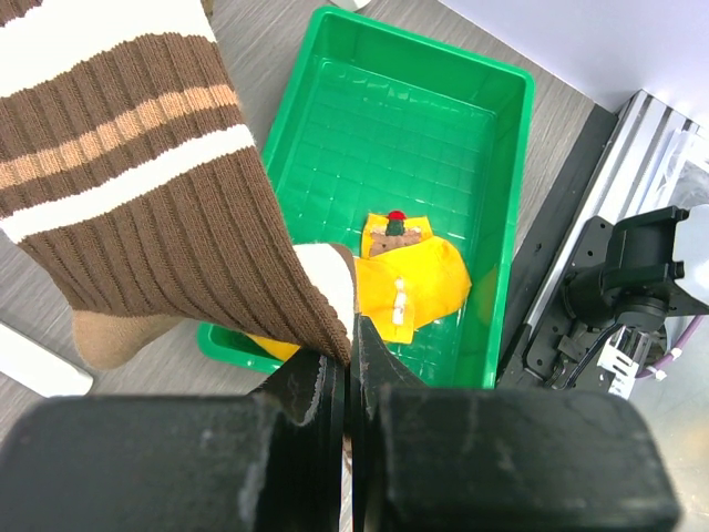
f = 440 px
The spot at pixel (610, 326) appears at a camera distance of 42.0 cm.
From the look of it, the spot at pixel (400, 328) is 37.7 cm from the camera.
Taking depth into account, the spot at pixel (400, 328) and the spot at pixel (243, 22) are 39.5 cm apart.
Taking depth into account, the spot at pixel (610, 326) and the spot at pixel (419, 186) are 23.7 cm apart.
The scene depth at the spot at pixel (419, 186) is 47.4 cm.
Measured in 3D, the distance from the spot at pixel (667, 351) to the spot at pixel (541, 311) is 14.7 cm.
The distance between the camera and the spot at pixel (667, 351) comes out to 46.3 cm.
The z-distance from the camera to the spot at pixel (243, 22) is 49.8 cm.
